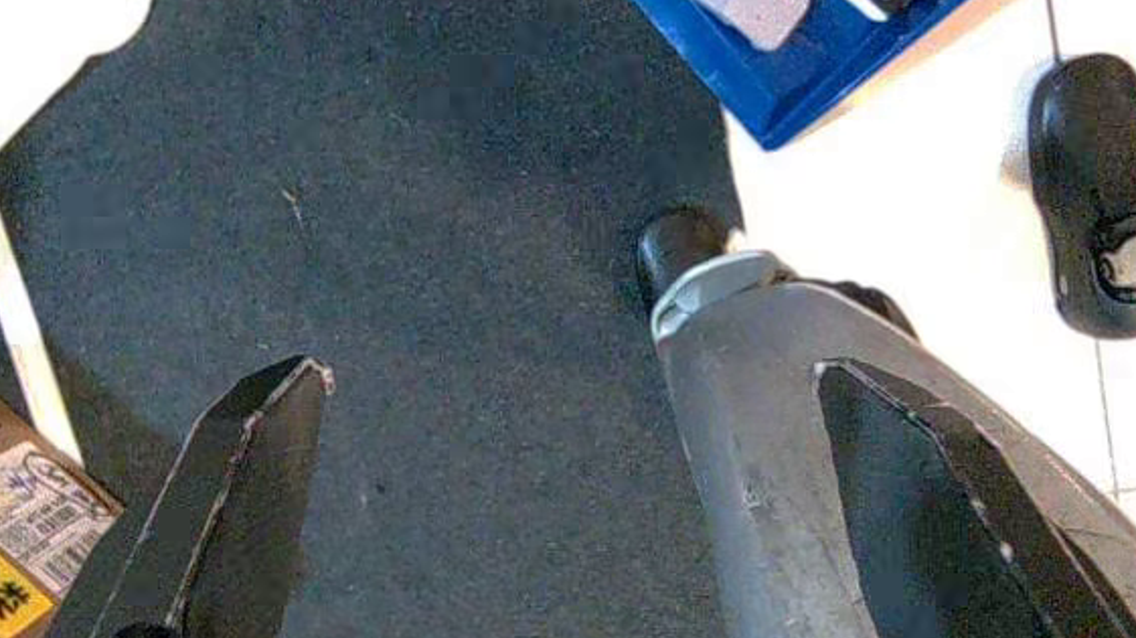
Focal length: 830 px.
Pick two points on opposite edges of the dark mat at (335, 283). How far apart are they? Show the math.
Actual size ≈ 51.6 cm
Edge pixels: (33, 290), (629, 277)
Apparent size = √((629 - 33)² + (290 - 277)²) = 596 px
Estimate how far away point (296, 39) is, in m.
0.64
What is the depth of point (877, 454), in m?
0.09
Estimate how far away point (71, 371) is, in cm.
73.1
